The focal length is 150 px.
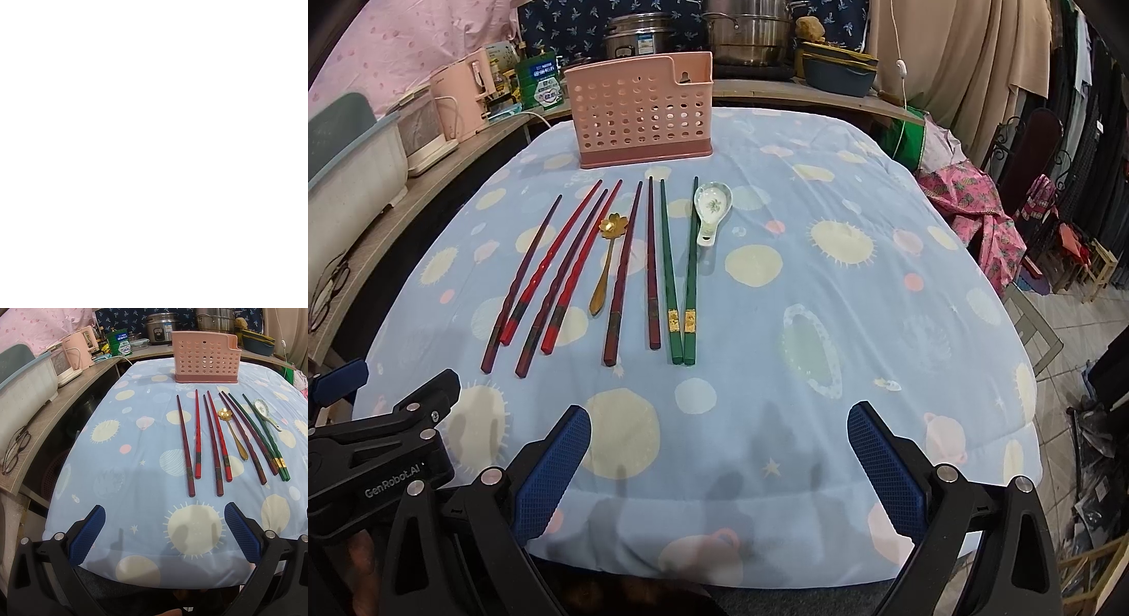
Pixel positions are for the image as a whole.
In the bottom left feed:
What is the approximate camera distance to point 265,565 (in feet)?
0.122

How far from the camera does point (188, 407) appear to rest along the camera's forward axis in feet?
0.895

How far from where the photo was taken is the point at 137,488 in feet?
0.616

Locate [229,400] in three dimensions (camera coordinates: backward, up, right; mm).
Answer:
(-269, 135, 163)

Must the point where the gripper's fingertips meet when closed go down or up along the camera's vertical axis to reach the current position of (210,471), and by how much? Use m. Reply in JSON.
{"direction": "up", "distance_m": 0.022}

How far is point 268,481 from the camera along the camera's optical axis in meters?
0.153

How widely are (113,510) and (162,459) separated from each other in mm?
98

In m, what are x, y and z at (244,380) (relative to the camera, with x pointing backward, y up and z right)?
(-0.330, 0.252, 0.272)

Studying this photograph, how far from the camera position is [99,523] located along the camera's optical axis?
9.9cm

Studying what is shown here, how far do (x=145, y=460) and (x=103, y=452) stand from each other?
0.081 meters

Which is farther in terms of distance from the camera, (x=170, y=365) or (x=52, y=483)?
(x=52, y=483)

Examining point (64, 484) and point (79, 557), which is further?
point (64, 484)

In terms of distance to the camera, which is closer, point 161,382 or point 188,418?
point 188,418

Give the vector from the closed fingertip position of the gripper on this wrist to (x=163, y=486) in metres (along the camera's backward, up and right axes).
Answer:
(-0.053, 0.003, 0.003)

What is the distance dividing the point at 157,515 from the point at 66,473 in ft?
0.592

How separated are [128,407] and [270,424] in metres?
0.307

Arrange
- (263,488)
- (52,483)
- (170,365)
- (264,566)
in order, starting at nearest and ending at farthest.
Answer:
(264,566) → (263,488) → (170,365) → (52,483)

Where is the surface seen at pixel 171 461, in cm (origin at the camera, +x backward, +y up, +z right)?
(-20.4, 0.1, 2.5)

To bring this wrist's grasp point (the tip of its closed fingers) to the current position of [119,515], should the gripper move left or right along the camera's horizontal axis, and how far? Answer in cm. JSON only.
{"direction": "left", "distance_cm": 5.2}

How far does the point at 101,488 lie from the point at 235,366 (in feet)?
1.396

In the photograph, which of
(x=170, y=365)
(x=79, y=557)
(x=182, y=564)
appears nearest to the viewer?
(x=79, y=557)

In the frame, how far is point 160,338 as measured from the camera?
71.8 centimetres

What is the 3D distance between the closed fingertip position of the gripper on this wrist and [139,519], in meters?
0.053

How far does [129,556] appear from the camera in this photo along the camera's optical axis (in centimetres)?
13.8

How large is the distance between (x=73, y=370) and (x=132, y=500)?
2.532 ft

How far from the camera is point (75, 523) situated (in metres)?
0.080

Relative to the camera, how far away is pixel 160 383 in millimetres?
356
